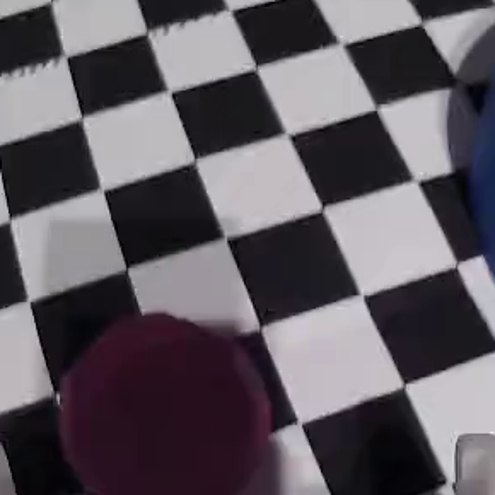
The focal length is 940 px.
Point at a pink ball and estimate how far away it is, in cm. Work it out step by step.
Position in the image: (166, 412)
Opposite edges: (70, 372), (256, 465)
Apparent span = sqrt((256 - 70)^2 + (465 - 372)^2) = 208 px
Physical span: about 3.2 cm
Distance from the camera = focal length * physical span / apparent span = 940 * 3.2 / 208 = 14.5 cm
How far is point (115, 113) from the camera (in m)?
0.191
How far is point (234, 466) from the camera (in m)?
0.137
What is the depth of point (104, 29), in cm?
20.2
